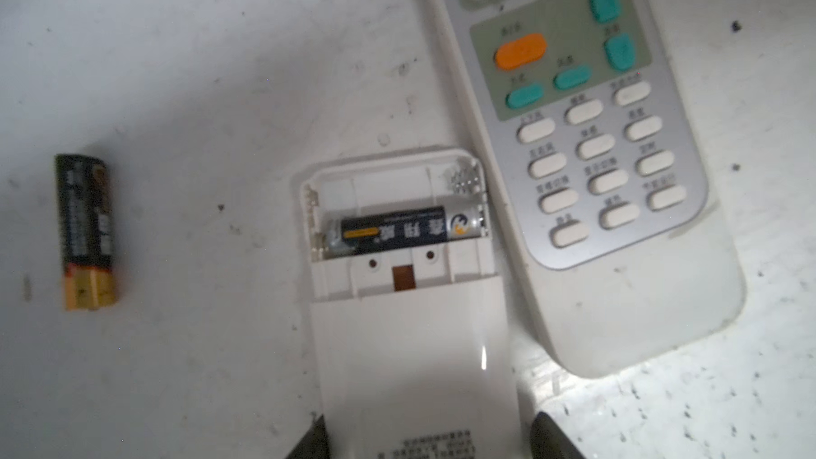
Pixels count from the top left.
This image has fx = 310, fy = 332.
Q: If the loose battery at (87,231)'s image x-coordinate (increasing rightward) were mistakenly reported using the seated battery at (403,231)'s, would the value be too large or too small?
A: too large
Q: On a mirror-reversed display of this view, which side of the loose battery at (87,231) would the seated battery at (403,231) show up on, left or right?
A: left
